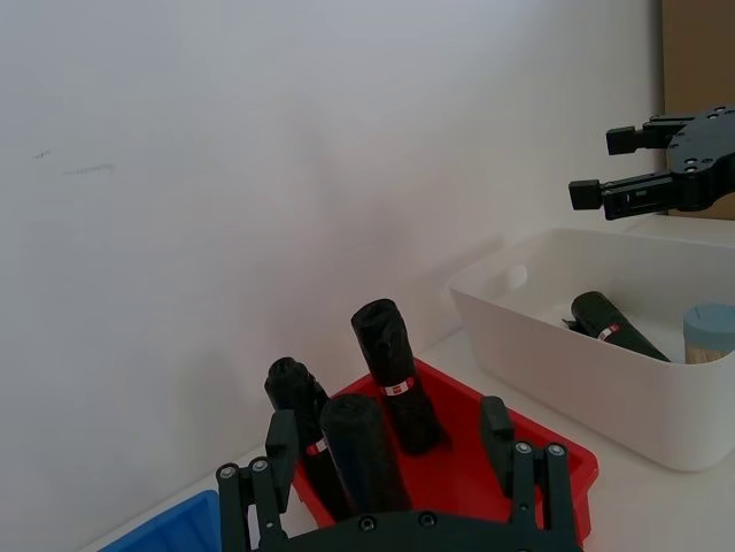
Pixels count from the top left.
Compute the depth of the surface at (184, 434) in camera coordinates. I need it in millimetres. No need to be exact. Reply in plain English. Its depth is about 499 mm.
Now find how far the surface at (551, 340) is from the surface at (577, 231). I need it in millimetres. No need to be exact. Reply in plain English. Close to 221 mm.
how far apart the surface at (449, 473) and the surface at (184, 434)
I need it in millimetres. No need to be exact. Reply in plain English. approx 291 mm
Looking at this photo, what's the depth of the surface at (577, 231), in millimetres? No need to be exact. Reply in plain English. Approximately 570 mm.
